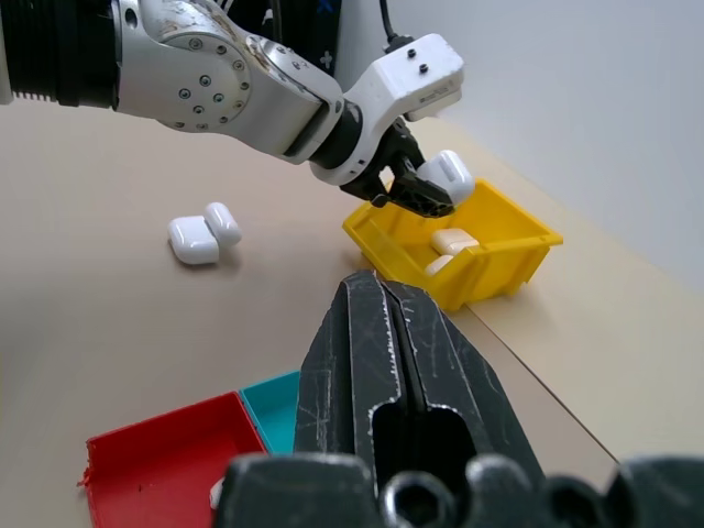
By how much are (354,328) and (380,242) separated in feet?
1.026

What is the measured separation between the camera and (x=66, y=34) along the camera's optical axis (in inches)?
7.32

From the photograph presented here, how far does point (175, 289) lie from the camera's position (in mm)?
334

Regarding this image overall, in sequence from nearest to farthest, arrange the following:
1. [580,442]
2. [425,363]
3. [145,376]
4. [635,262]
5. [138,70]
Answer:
1. [425,363]
2. [138,70]
3. [145,376]
4. [580,442]
5. [635,262]

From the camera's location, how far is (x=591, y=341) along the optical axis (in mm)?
437

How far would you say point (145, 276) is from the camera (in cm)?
33.7

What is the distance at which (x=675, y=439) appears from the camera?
35.6 centimetres

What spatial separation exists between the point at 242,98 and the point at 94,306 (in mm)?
179

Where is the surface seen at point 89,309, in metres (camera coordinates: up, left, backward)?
(-0.032, 0.176, -0.295)

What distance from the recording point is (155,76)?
21.1 centimetres

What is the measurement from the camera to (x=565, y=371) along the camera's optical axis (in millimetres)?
388

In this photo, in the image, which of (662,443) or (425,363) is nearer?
(425,363)

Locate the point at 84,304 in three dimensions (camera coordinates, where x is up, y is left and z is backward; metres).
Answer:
(-0.029, 0.182, -0.298)

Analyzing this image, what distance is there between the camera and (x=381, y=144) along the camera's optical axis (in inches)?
12.49

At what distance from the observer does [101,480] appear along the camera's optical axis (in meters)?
0.207

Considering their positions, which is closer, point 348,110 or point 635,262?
point 348,110

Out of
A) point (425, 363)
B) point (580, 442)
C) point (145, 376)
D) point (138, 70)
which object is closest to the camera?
point (425, 363)

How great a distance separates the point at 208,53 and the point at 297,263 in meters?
0.219

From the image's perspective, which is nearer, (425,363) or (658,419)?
(425,363)

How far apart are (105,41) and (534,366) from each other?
38.1cm

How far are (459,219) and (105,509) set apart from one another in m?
0.413

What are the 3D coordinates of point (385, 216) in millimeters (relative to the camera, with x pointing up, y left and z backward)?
(45, -37, -421)

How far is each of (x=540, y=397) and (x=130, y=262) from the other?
34.8 centimetres
